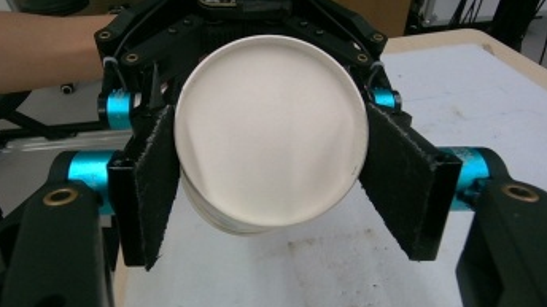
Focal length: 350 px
Query: Measure the width of the paper cup from the image. (Unit: cm)
Result: roughly 5.4 cm
Query: If I'm looking through this camera, how far away is the paper cup? (Unit: cm)
Result: roughly 9.9 cm
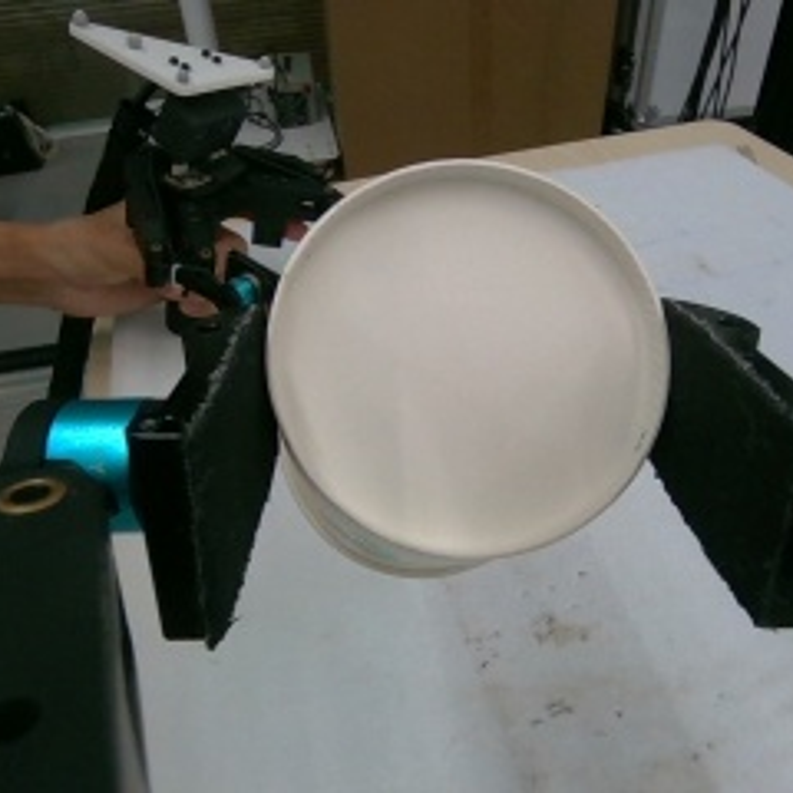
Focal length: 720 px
Query: If I'm looking through this camera, how far away is the paper cup? (Unit: cm)
Result: roughly 10.2 cm
